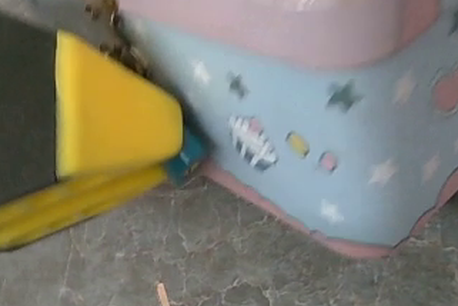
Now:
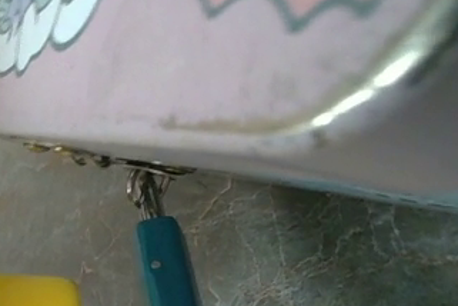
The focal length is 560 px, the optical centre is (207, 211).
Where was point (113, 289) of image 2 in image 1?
[85, 226]
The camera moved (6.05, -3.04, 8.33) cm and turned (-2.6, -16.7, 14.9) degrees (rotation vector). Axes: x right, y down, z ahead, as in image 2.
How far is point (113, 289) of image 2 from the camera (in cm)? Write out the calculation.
Same point in image 1: (85, 226)
Lens distortion: small
Without the rotation = (85, 226) rotated by (2.6, 16.7, -14.9) degrees = (253, 210)
Parallax in x = 253 − 113 = 140 px
Pixels from centre = 253 − 207 = 46 px
Depth = (focal length × move right − pixels from centre × move ahead) / parallax = (560 × 6.05 − 46 × 8.33) / 140 = (3388 − 383.18) / 140 = 3004.82 / 140 = 21.5 cm
